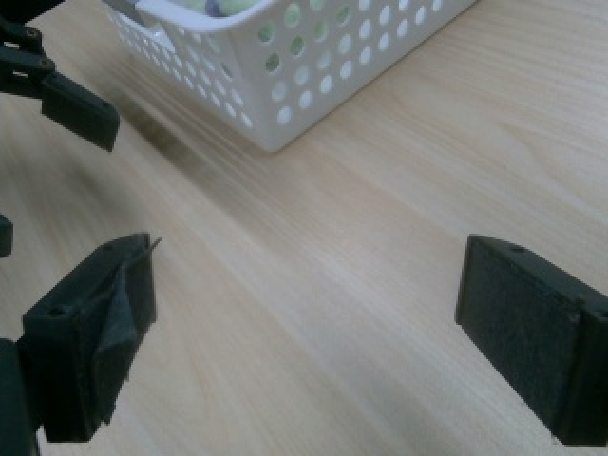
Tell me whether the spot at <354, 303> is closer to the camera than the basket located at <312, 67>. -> yep
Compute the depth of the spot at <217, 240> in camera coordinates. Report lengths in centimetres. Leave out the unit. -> 20.5
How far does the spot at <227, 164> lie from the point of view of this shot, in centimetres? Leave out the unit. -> 23.4
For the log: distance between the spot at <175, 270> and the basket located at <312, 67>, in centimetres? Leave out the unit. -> 12.2
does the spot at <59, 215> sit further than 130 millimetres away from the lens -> yep
